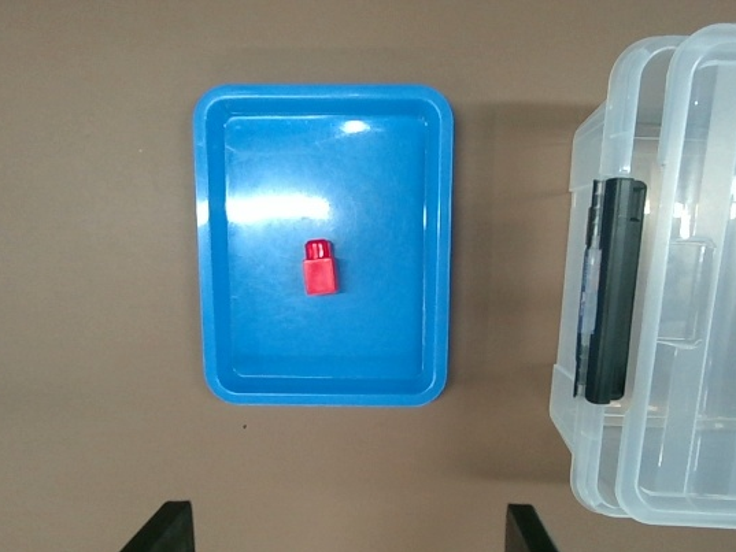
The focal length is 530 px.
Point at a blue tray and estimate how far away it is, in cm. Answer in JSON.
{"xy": [343, 165], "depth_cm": 56.8}
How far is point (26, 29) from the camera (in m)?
0.55
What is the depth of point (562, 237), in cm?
58.0
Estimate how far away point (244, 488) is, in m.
0.63
